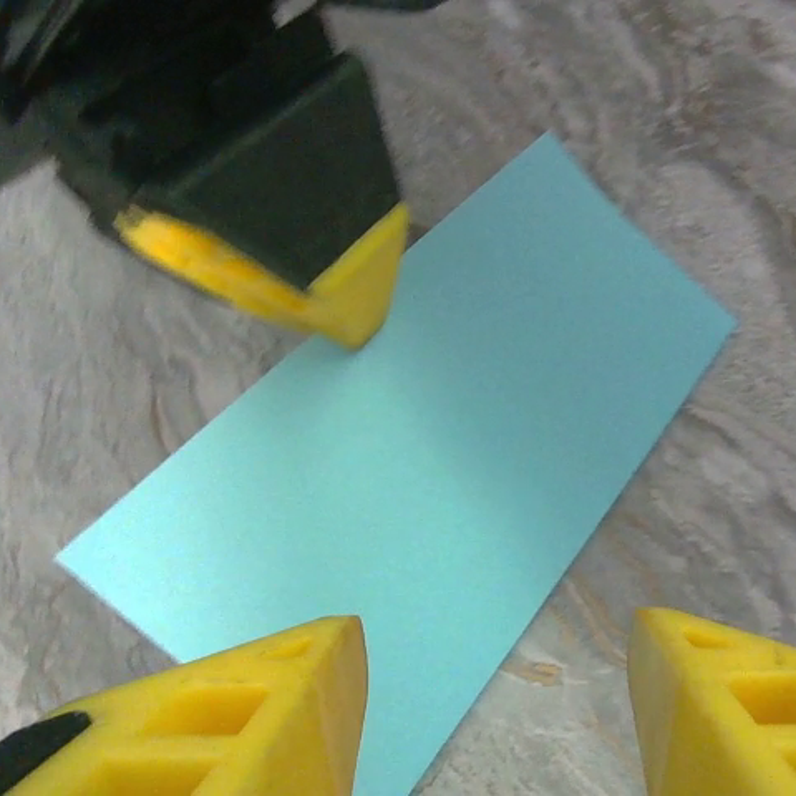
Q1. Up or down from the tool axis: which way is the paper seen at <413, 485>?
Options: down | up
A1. down

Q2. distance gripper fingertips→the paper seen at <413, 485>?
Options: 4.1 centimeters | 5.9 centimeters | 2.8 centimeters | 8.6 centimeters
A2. 8.6 centimeters

